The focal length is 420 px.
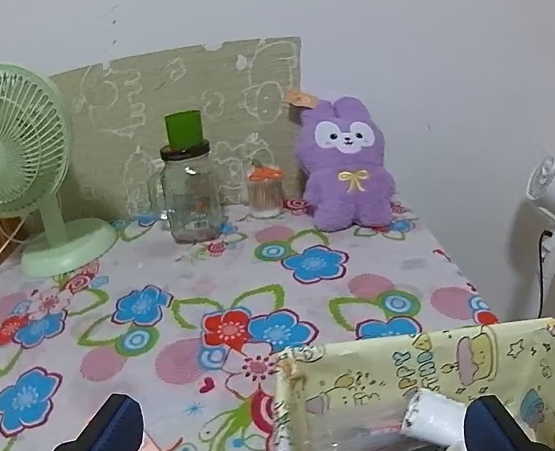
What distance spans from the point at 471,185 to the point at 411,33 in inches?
12.46

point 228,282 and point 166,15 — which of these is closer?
point 228,282

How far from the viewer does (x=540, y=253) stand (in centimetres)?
64.7

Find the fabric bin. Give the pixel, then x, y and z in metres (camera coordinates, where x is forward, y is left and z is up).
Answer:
(448, 362), at (0.240, -0.109, -0.086)

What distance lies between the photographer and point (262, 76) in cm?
65.6

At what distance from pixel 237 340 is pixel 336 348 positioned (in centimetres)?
18.2

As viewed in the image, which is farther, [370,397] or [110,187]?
[110,187]

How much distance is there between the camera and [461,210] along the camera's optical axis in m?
0.773

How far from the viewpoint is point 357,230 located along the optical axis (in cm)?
60.4

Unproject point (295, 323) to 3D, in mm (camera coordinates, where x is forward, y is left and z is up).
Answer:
(417, -18, -100)

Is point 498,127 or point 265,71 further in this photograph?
point 498,127

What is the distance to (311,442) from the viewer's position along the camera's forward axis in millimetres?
244

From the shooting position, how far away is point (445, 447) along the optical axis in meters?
0.206

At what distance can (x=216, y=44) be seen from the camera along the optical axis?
62.9 centimetres

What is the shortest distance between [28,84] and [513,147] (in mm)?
822

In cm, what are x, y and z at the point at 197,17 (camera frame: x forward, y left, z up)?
(60.8, 13.1, 34.0)

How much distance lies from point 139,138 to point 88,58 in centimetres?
17.3

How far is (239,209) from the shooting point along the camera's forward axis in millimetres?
710
